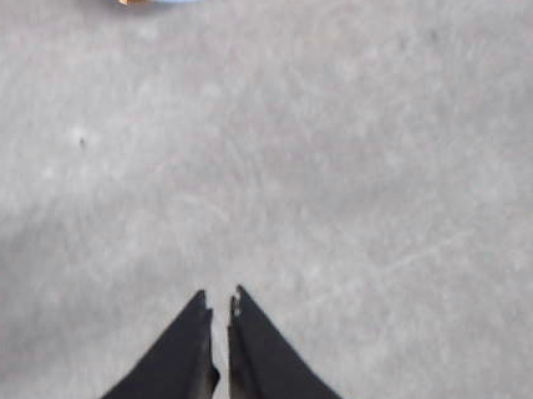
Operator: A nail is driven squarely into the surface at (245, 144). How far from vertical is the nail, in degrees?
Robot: 0°
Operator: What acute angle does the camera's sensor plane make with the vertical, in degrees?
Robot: 66°
